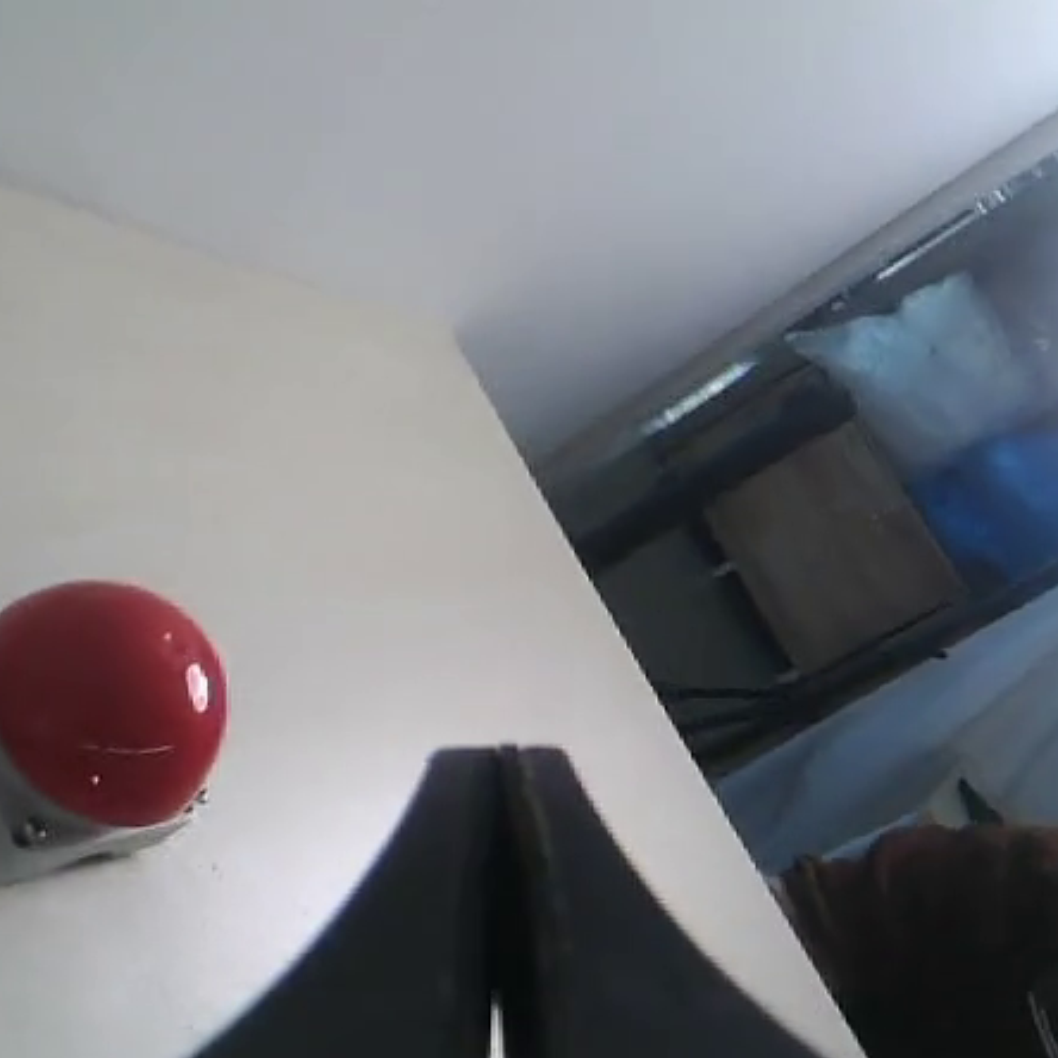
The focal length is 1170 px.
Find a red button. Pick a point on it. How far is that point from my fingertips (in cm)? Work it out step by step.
Where the fingertips would meet: pixel (509, 831), depth ~ 12.0 cm
Red button: pixel (103, 689), depth ~ 37.6 cm
Forward = object depth - fingertip depth = 37.6 - 12.0 = 25.6 cm
Right of the fingertips ~ -12.6 cm
Down from the fingertips ~ 2.3 cm
Straight-line distance = sqrt(forward**2 + right**2 + down**2) = sqrt(25.6**2 + (-12.6)**2 + 2.3**2) = 28.6 cm
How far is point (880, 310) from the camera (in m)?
3.770
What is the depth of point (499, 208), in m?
0.890
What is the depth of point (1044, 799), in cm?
200.6
